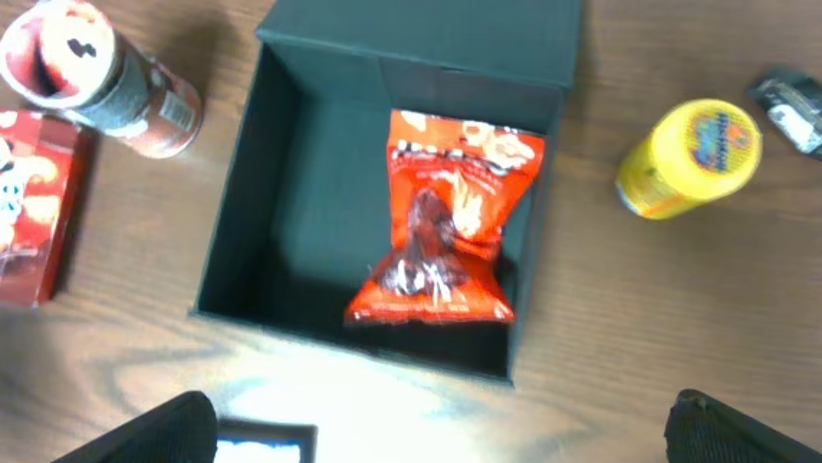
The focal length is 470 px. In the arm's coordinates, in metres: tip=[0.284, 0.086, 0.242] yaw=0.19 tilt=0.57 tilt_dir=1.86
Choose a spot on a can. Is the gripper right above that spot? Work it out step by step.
Can: pixel (690, 166)
Going straight down, the gripper lands at: (460, 352)
Error right in the image ≈ 0.129 m
Error up in the image ≈ 0.108 m
Image right, in the arm's axes = (cos(yaw), sin(yaw)) = (cos(0.19), sin(0.19)) = (0.982, 0.189)
Image up, in the arm's axes = (-sin(yaw), cos(yaw)) = (-0.189, 0.982)
Move = error right × image right + error up × image up = 0.129 × (0.982, 0.189) + 0.108 × (-0.189, 0.982) = (0.106, 0.130) m
New position = tip + move = (0.284, 0.086) + (0.106, 0.130) = (0.390, 0.216) m
Distance to move = √(0.106² + 0.130²) = 0.168 m
Lined up (within 0.02 m)? 0.168 ≥ 0.02, so no
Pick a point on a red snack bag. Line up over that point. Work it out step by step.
Red snack bag: pixel (463, 164)
Going straight down, the gripper lands at: (460, 352)
Error right in the image ≈ 0.002 m
Error up in the image ≈ 0.128 m
Image right, in the arm's axes = (cos(yaw), sin(yaw)) = (cos(0.19), sin(0.19)) = (0.982, 0.189)
Image up, in the arm's axes = (-sin(yaw), cos(yaw)) = (-0.189, 0.982)
Move = error right × image right + error up × image up = 0.002 × (0.982, 0.189) + 0.128 × (-0.189, 0.982) = (-0.022, 0.126) m
New position = tip + move = (0.284, 0.086) + (-0.022, 0.126) = (0.262, 0.212) m
Distance to move = √((-0.022)² + 0.126²) = 0.128 m
Lined up to begin with (within 0.02 m)? 0.128 ≥ 0.02, so no
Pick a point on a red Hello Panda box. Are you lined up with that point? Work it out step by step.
Red Hello Panda box: pixel (35, 153)
Going straight down, the gripper lands at: (460, 352)
Error right in the image ≈ -0.309 m
Error up in the image ≈ 0.141 m
Image right, in the arm's axes = (cos(yaw), sin(yaw)) = (cos(0.19), sin(0.19)) = (0.982, 0.189)
Image up, in the arm's axes = (-sin(yaw), cos(yaw)) = (-0.189, 0.982)
Move = error right × image right + error up × image up = -0.309 × (0.982, 0.189) + 0.141 × (-0.189, 0.982) = (-0.330, 0.080) m
New position = tip + move = (0.284, 0.086) + (-0.330, 0.080) = (-0.046, 0.166) m
Distance to move = √((-0.330)² + 0.080²) = 0.340 m
Lined up (within 0.02 m)? 0.340 ≥ 0.02, so no
